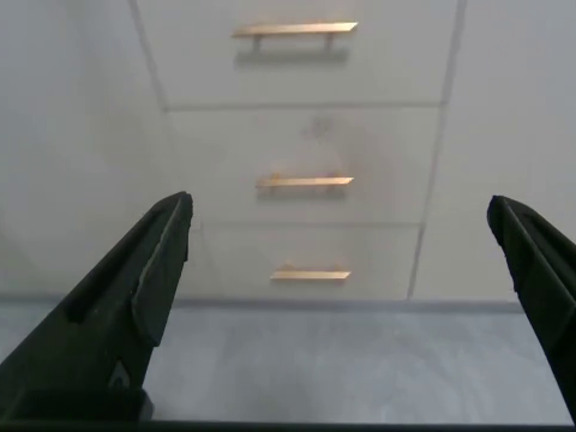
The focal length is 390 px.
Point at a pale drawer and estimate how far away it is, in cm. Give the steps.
Pixel: (381, 65)
Edges: (153, 54), (447, 54)
Size in pixels = 447 - 153 = 294 px
Real size: about 39.7 cm
Depth = focal length * real size / size in pixels = 390 * 39.7 / 294 = 52.7 cm
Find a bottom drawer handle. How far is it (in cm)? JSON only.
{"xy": [287, 274], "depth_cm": 82.5}
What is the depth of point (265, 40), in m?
0.52
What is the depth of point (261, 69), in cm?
53.9
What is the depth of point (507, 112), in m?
0.57
